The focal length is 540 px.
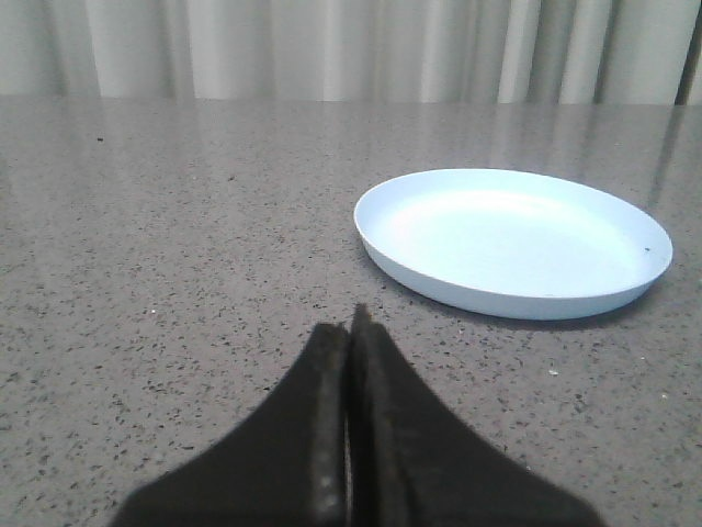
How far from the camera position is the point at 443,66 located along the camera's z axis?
0.719m

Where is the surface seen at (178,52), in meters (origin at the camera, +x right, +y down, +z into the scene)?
(-0.232, -0.249, 0.722)

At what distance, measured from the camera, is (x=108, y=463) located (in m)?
0.189

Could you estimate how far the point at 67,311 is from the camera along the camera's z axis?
0.888 feet

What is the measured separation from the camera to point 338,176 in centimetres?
45.8

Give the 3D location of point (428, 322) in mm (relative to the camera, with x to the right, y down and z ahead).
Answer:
(38, 41, 267)

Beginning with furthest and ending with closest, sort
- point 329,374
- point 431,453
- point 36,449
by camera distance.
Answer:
point 36,449, point 329,374, point 431,453

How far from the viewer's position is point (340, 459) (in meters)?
0.073

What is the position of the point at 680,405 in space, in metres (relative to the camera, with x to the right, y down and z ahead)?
(0.132, 0.067, 0.218)

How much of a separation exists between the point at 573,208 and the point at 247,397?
0.275 m

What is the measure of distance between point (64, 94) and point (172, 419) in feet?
2.273

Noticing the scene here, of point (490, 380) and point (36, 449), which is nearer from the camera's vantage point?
point (36, 449)

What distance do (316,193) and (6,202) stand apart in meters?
0.226

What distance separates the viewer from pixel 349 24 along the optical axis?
69.6cm

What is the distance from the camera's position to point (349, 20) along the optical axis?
0.694 m

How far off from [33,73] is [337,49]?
0.408 meters

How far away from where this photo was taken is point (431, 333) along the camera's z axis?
0.847 feet

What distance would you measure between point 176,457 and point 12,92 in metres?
0.717

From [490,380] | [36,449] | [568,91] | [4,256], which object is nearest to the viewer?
[36,449]

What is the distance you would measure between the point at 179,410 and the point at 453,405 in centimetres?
10.8

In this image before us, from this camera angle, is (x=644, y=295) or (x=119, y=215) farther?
(x=119, y=215)

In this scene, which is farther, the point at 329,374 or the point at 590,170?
the point at 590,170

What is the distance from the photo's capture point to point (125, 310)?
0.893 ft
